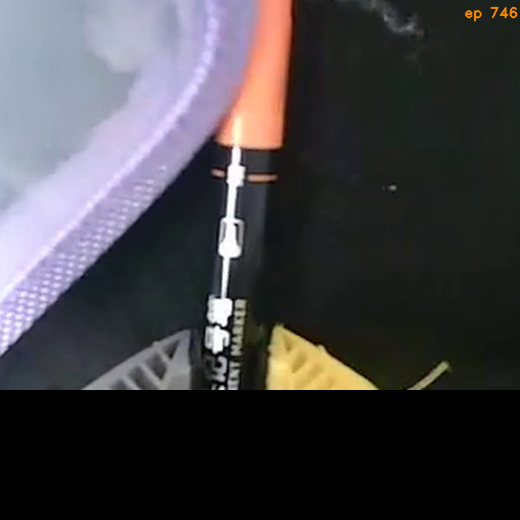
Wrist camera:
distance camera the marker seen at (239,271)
It's about 13.1 cm away.
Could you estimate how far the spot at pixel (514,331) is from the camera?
Roughly 15.1 cm.
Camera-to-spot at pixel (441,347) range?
Close to 15.4 cm.
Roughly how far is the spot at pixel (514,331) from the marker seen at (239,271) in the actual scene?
6.3 cm
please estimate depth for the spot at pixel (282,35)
Approximately 14.3 cm.
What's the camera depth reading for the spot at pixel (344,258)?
15.3 cm or so.
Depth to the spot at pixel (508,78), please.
Approximately 14.1 cm.
